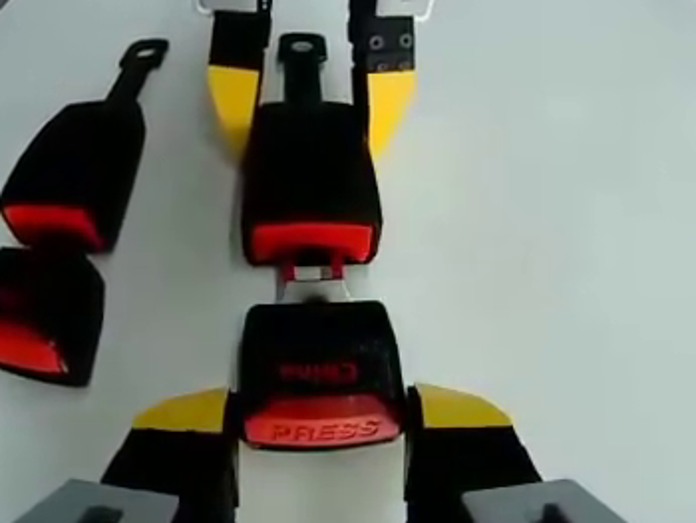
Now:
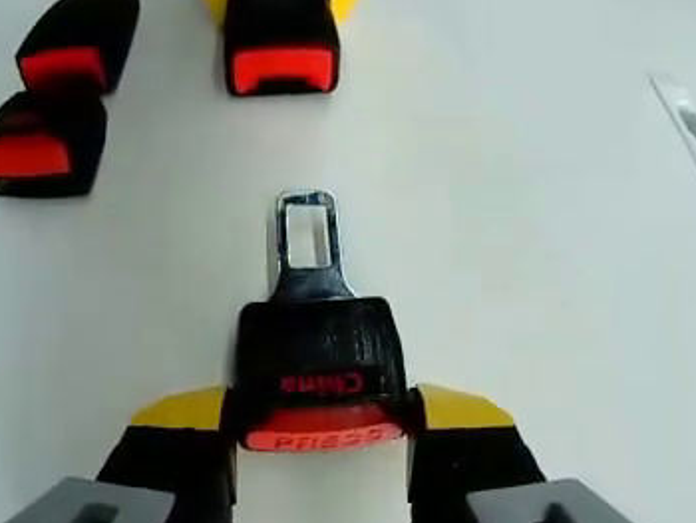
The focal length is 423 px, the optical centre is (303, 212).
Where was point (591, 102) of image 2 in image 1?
[649, 236]
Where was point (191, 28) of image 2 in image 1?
[206, 162]
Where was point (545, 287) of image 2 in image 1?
[586, 478]
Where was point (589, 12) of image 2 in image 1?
[643, 112]
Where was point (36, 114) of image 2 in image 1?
[21, 293]
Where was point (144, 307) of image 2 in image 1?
hidden
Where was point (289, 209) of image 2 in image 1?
hidden
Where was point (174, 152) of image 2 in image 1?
[183, 338]
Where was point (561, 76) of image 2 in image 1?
[620, 207]
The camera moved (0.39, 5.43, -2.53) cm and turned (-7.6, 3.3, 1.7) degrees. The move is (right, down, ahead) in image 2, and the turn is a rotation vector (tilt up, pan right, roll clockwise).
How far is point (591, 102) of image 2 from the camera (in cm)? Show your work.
Same point in image 1: (649, 236)
Lens distortion: too large to triangulate
Depth by eye ≈ 22.0 cm
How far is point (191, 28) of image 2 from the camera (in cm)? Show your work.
Same point in image 1: (206, 162)
Lens distortion: too large to triangulate
Depth by eye ≈ 21.4 cm
